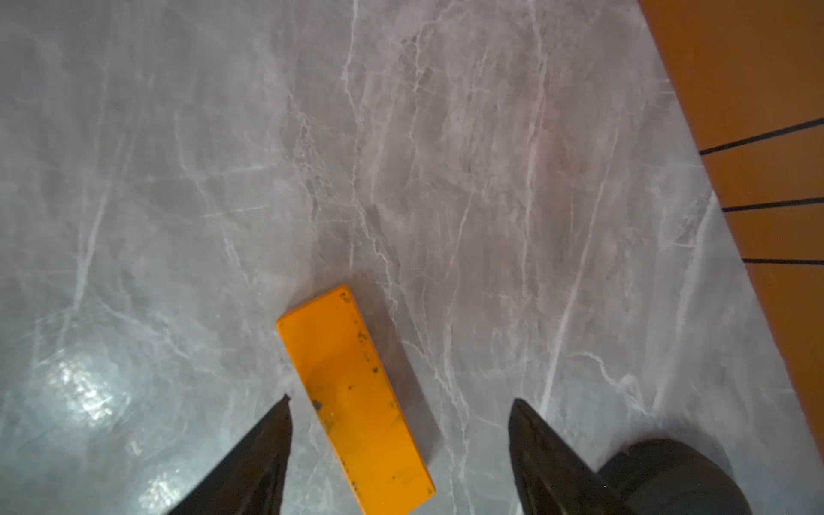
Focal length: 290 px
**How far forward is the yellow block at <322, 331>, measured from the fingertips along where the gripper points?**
2.1 centimeters.

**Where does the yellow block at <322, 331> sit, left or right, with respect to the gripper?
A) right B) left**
B) left

